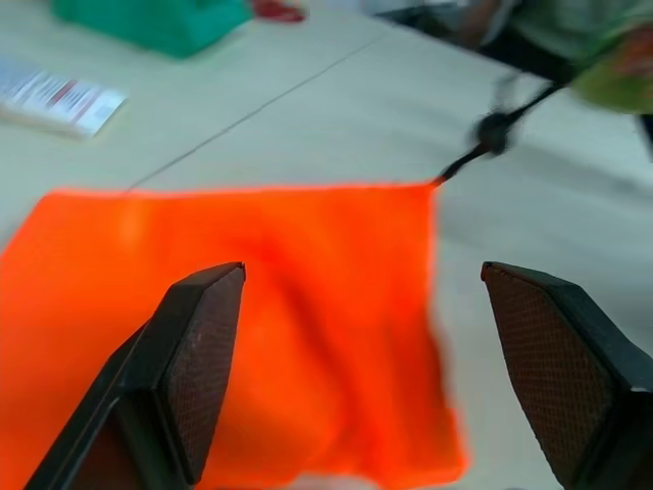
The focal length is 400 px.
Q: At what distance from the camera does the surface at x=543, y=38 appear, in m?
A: 0.899 metres
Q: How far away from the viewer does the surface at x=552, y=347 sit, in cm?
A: 7.1 centimetres
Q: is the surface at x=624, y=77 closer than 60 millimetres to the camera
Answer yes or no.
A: no
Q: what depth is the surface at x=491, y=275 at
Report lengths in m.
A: 0.100 metres
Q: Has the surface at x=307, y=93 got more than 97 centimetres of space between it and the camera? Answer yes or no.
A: no
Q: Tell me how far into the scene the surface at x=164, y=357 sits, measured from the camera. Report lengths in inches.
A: 2.4 inches
